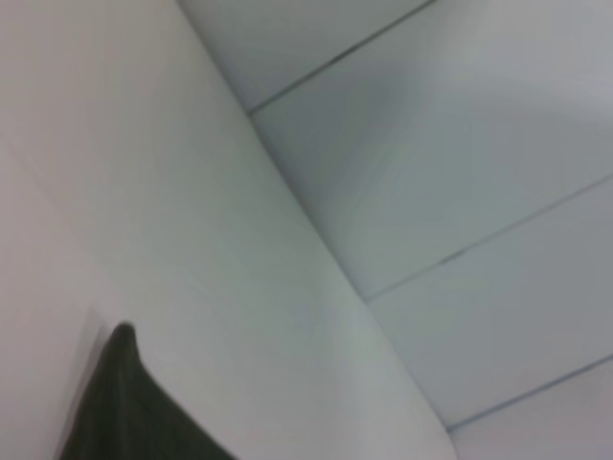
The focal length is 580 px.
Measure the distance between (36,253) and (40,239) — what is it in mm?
10

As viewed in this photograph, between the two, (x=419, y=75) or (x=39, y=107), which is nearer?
(x=39, y=107)

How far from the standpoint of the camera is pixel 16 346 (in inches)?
9.53

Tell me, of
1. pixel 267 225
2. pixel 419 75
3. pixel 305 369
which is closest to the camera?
pixel 305 369

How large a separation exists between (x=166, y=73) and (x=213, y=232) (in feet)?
0.679

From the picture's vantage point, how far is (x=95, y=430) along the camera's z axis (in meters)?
0.258

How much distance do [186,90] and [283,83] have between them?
0.755 ft

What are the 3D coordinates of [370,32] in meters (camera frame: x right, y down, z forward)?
(0.098, -0.281, 0.819)

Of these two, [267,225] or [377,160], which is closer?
[267,225]

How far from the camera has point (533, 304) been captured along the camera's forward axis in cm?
102.9

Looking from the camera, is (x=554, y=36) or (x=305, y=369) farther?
(x=554, y=36)

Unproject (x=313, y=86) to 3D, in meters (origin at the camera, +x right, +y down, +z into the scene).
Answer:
(0.020, -0.214, 0.854)

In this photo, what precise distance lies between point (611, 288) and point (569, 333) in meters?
0.109

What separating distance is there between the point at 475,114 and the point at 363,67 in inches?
7.19

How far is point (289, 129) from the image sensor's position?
2.894 feet

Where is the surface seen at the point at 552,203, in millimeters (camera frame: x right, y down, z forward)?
(403, -48, 940)

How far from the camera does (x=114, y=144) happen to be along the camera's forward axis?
420mm

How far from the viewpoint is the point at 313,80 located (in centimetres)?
85.0

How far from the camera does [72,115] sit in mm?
381

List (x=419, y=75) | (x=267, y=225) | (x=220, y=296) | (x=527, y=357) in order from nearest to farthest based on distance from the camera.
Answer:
1. (x=220, y=296)
2. (x=267, y=225)
3. (x=419, y=75)
4. (x=527, y=357)

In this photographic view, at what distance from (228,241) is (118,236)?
0.188m

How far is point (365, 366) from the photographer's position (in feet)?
2.648

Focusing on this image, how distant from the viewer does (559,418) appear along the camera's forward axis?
1073mm
